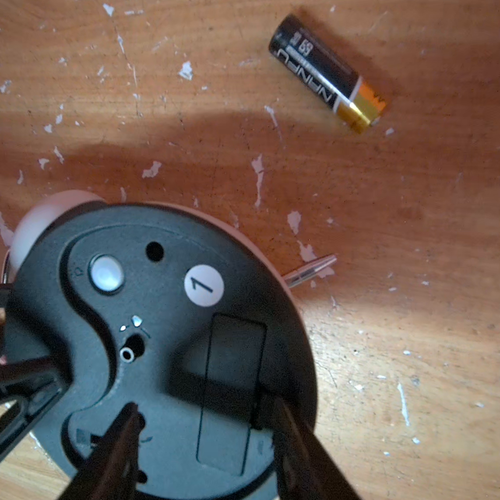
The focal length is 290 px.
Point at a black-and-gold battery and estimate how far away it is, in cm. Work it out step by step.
Pixel: (330, 78)
Endpoints: (277, 28), (375, 120)
Apparent size = sqrt((375 - 277)**2 + (120 - 28)**2) = 134 px
Real size ~ 4.8 cm
Distance from the camera = focal length * real size / apparent size = 290 * 4.8 / 134 = 10.4 cm
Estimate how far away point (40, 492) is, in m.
0.212
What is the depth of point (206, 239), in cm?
9.0
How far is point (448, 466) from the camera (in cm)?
13.9
